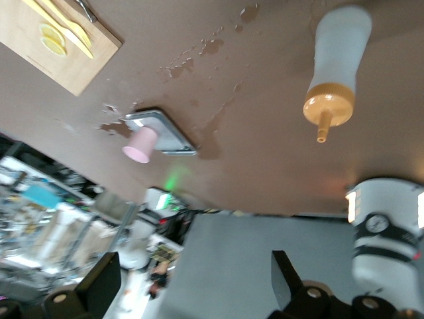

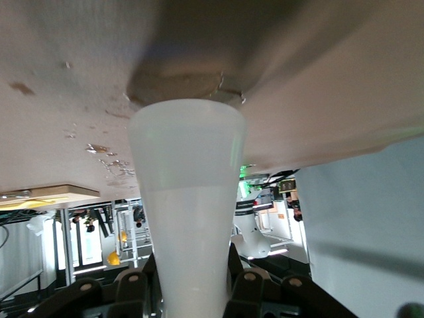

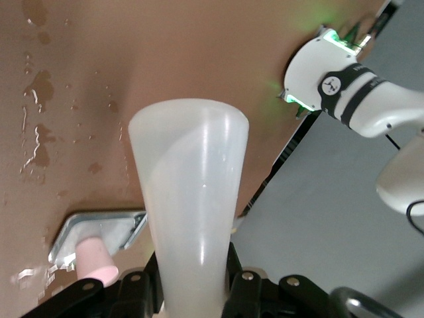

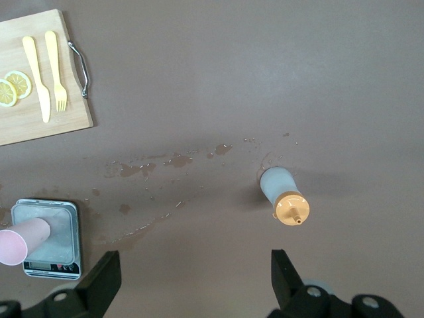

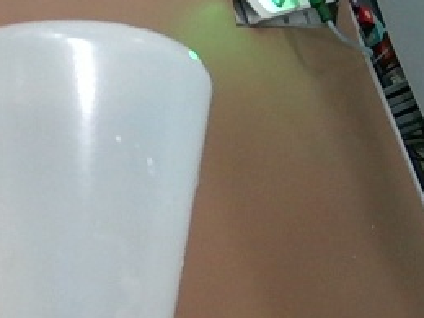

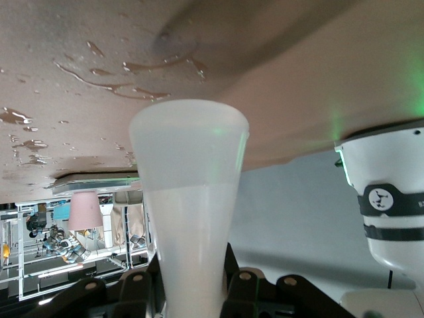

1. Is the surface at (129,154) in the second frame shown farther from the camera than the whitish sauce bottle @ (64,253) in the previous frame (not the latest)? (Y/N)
Y
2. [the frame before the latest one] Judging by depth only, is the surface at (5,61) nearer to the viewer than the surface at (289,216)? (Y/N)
Y
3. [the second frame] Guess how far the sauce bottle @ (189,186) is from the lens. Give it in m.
0.117
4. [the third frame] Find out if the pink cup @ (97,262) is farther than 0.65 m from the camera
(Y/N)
N
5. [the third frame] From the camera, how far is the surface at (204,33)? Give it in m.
0.424
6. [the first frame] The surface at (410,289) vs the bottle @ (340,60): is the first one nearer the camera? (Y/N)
N
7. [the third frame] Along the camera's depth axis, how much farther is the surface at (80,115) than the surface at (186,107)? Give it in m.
0.272
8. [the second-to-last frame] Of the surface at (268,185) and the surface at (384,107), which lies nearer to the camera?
surface at (268,185)
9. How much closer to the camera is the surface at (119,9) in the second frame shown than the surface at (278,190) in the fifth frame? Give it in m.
0.451
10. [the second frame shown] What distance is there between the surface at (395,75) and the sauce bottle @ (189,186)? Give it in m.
0.155
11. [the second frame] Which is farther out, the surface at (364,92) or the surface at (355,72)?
surface at (364,92)
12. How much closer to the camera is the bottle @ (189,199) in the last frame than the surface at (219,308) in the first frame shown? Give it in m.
1.550
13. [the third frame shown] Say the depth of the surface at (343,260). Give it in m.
1.337
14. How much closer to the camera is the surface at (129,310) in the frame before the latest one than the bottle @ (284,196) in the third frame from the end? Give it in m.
0.280
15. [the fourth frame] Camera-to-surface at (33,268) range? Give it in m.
0.623
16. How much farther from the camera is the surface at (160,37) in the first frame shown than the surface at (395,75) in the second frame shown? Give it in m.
0.323
